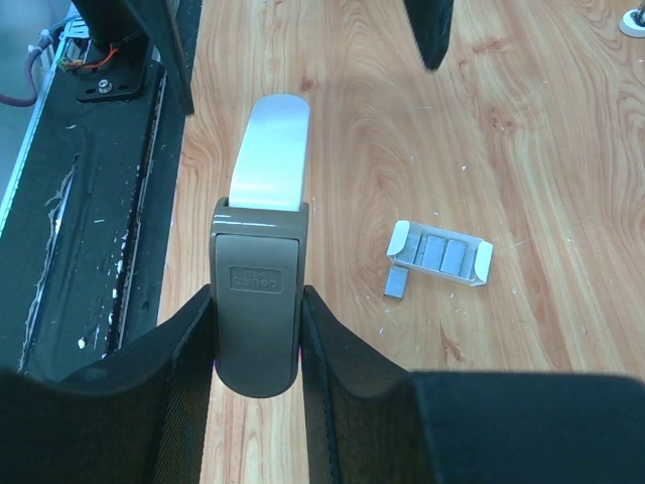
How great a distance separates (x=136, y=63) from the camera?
424 millimetres

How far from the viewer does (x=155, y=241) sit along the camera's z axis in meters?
0.343

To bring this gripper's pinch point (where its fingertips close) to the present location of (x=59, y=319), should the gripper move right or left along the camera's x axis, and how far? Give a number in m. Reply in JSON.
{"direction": "left", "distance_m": 0.179}

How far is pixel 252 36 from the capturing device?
0.443 meters

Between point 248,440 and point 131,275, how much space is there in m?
0.155

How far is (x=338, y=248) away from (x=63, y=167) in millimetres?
264

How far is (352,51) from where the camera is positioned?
421 millimetres

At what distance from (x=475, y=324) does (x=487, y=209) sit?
3.53 inches

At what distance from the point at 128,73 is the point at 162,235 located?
0.636ft

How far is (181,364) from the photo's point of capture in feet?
0.277

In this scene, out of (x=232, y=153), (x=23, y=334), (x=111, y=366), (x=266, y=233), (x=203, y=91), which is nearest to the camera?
(x=111, y=366)

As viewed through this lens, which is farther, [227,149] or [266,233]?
[227,149]

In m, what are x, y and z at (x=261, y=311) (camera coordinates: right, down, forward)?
(-0.018, 0.020, 0.127)

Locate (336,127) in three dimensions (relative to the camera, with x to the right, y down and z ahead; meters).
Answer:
(0.011, -0.099, 0.380)

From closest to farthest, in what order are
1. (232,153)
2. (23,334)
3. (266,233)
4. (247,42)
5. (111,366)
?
1. (111,366)
2. (266,233)
3. (23,334)
4. (232,153)
5. (247,42)

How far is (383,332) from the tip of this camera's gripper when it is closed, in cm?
16.7

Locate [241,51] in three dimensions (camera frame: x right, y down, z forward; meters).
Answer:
(-0.083, -0.194, 0.434)

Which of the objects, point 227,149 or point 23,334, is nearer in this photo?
point 23,334

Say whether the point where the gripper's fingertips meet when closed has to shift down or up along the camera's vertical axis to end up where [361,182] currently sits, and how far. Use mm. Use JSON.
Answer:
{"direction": "up", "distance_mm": 67}

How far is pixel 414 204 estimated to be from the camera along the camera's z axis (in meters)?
0.341

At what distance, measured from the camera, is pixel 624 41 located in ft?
1.314

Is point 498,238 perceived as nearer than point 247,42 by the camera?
Yes

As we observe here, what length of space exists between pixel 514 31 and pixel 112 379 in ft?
1.512

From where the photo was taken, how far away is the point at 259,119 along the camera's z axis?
149mm

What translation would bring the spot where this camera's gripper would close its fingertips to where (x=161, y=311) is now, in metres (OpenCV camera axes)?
(-0.098, 0.033, 0.164)

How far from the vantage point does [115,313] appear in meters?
0.315

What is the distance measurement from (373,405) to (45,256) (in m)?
0.372
